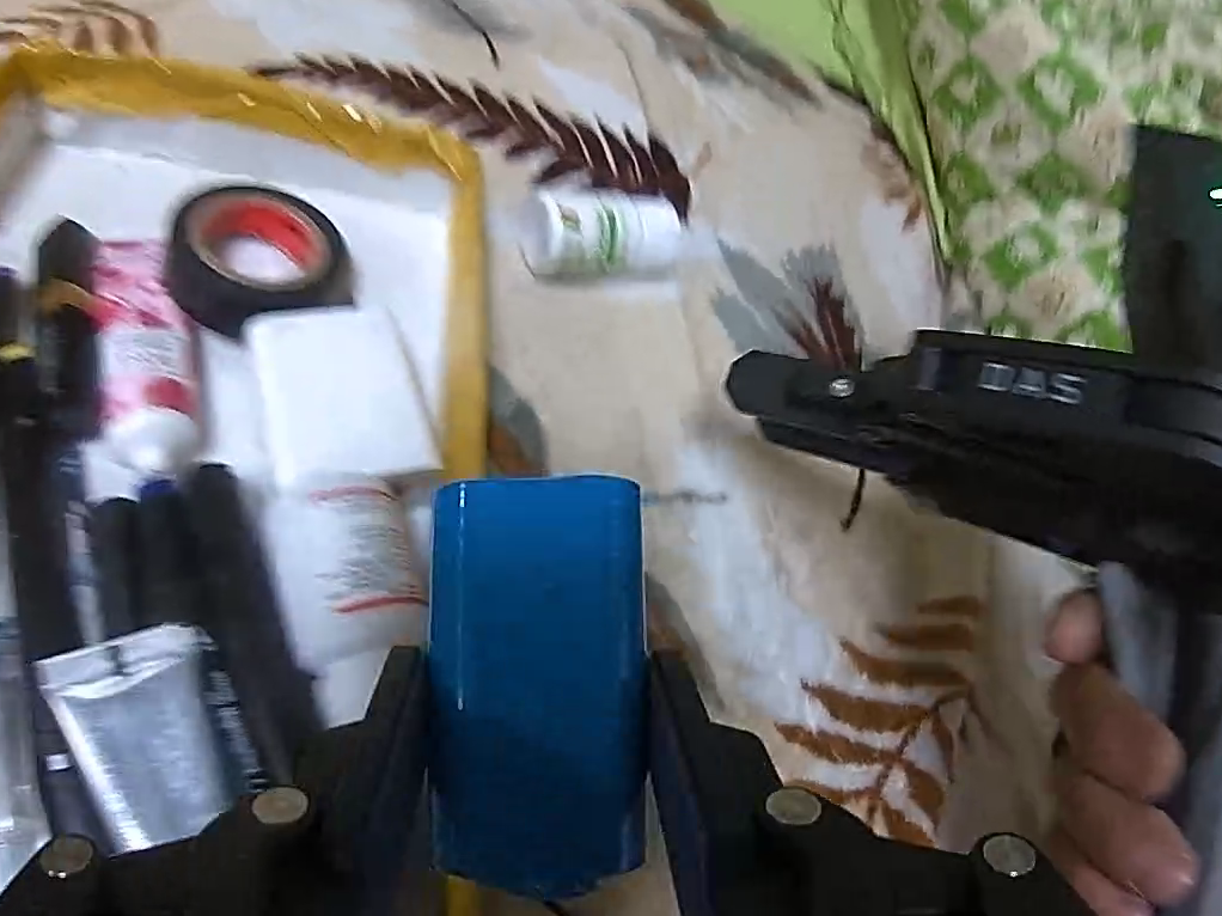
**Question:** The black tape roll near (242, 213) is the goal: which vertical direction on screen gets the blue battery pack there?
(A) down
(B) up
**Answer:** (B) up

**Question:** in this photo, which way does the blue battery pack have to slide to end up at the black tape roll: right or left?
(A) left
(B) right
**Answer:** (A) left

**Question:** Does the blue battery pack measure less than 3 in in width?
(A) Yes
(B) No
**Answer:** (A) Yes

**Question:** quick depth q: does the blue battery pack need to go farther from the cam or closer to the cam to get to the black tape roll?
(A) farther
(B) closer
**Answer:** (A) farther

